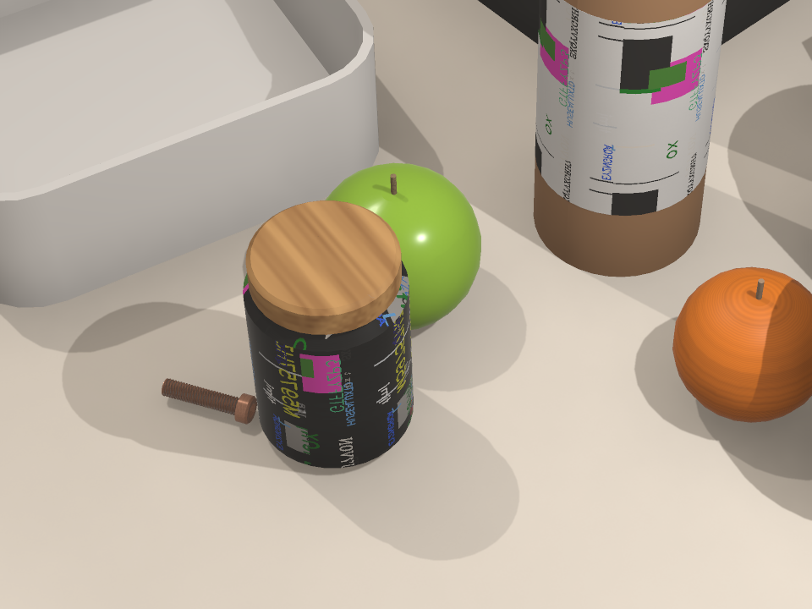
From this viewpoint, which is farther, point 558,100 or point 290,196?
point 290,196

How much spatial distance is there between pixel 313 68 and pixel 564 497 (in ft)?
0.915

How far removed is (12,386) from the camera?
2.963 feet

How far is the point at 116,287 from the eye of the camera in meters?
0.939

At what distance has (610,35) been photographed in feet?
2.717

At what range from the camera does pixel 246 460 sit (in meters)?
0.874

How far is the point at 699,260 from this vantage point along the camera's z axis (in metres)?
0.940

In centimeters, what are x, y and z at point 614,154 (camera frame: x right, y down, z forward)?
(8.7, -6.3, 87.7)

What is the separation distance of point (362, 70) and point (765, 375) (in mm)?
230

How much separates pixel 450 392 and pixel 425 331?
35 mm

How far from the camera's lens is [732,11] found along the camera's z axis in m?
1.020

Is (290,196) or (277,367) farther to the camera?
(290,196)

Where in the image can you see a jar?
[329, 333]

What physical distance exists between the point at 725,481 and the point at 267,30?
342 millimetres

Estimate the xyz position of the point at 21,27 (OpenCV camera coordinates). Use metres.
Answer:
(-0.192, -0.139, 1.049)

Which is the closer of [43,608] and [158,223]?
[43,608]

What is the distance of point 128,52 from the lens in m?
1.035

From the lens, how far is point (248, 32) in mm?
1042
